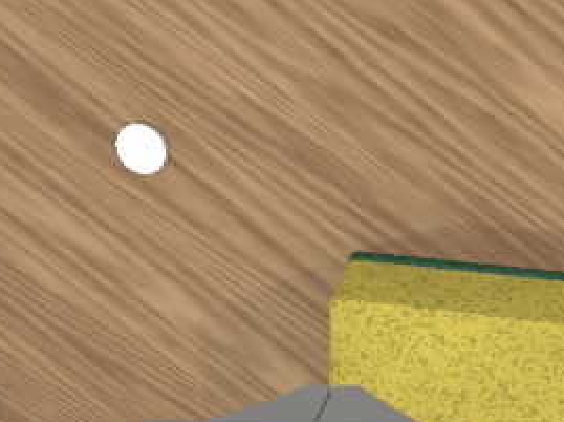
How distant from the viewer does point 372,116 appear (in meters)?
0.210

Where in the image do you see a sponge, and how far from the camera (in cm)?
[491,357], 19.1 cm

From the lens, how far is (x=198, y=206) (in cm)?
24.4

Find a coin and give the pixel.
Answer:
(141, 148)

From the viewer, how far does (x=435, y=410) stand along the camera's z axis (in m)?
0.205

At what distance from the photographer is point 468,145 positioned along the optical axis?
0.667 ft

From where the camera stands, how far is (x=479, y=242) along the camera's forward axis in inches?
8.49

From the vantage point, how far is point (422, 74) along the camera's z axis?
199mm

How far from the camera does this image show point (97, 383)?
11.66 inches

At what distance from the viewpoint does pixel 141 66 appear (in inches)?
8.99
